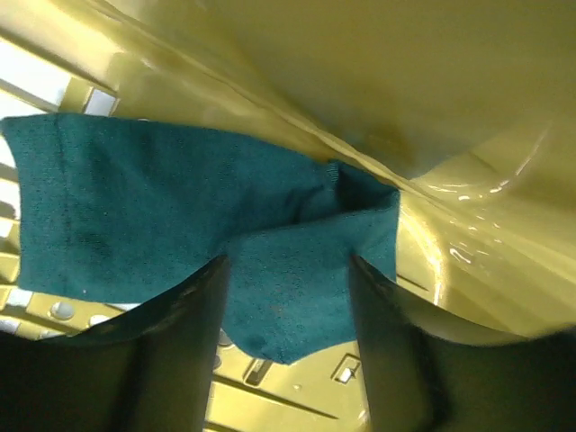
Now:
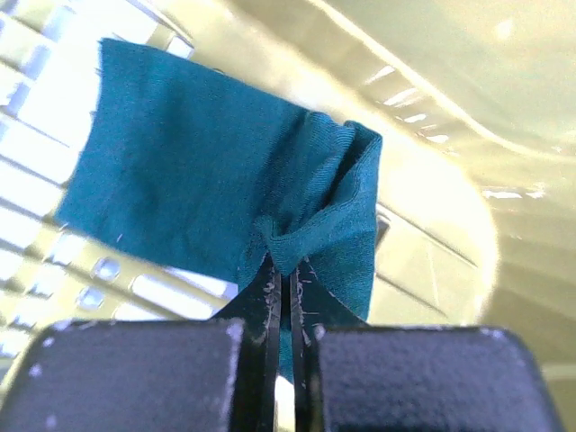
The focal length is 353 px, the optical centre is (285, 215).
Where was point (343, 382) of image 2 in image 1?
on the gripper
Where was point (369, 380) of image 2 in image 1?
on the gripper
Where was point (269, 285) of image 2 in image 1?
on the gripper
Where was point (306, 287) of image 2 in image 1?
on the gripper
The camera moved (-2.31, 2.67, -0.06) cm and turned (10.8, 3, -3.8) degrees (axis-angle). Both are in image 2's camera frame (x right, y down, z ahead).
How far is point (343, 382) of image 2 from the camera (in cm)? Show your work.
Same point in image 1: it moves with the camera, so can't triangulate
Estimated depth ≈ 3.1 cm
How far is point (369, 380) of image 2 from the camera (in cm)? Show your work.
Same point in image 1: it moves with the camera, so can't triangulate
Estimated depth ≈ 3.1 cm
